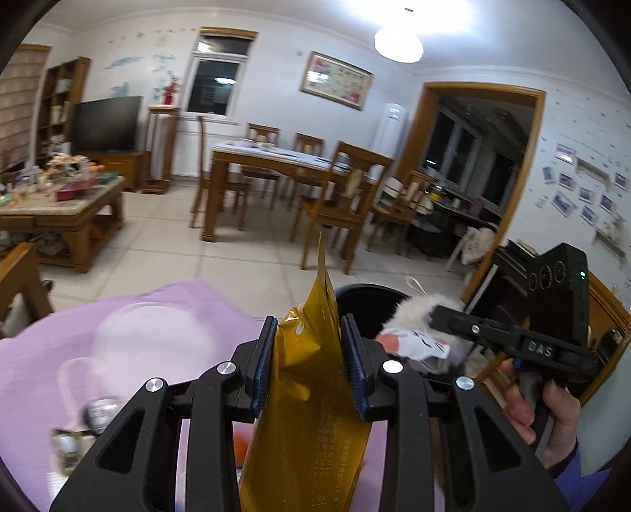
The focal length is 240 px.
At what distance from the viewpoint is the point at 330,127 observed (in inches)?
121.98

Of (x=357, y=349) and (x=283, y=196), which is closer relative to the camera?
(x=357, y=349)

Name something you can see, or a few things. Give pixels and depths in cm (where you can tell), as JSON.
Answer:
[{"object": "gold foil bag", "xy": [312, 398], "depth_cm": 8.8}, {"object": "bin", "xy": [367, 303], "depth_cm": 45.9}, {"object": "purple table cloth", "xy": [56, 336]}, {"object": "coffee table", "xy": [59, 213]}, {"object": "toy", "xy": [414, 315], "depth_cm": 18.1}]

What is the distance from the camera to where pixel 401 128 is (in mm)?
2947

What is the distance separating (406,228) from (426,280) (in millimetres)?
672

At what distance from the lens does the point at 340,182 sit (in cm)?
169.3

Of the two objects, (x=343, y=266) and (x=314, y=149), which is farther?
(x=314, y=149)

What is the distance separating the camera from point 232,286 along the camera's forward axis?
1.51 metres

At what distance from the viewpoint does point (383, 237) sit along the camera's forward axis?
3.15 meters

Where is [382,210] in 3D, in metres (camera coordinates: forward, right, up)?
(2.671, 0.813, 0.601)

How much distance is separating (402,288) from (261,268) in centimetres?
127.5

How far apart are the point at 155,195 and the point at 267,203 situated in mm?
1442

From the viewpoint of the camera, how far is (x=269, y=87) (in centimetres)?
261.2

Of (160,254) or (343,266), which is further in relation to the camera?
(343,266)

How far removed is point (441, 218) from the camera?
9.261ft

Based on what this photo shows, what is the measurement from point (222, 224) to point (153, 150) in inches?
62.19

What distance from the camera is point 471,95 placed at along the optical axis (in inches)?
83.19

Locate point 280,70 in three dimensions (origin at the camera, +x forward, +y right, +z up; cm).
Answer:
(250.5, -40.6, 259.1)
